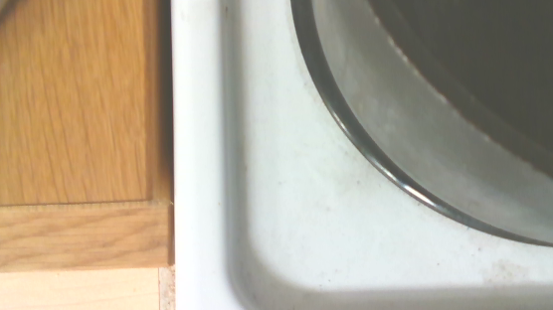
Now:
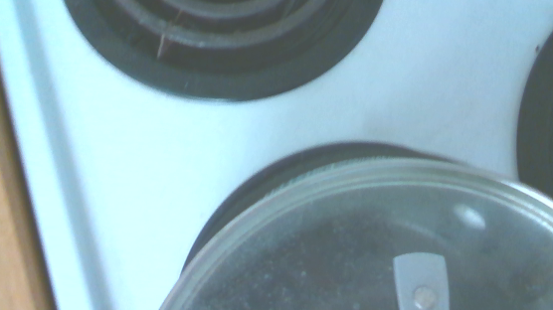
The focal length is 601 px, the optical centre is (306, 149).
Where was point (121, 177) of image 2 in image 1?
out of view
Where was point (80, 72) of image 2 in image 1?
out of view
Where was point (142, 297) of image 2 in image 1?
out of view
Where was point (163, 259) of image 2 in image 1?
out of view
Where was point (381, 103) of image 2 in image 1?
out of view
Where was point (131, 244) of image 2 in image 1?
out of view
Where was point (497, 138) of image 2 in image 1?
out of view
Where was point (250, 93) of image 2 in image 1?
out of view
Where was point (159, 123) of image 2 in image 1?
out of view
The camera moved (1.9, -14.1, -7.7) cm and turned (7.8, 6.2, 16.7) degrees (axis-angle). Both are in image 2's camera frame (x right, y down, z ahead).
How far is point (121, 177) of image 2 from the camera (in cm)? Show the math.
Match in image 1: out of view, so can't triangulate
Estimated depth ≈ 31.3 cm
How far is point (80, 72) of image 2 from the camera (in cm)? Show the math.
Match in image 1: out of view, so can't triangulate
Estimated depth ≈ 32.2 cm
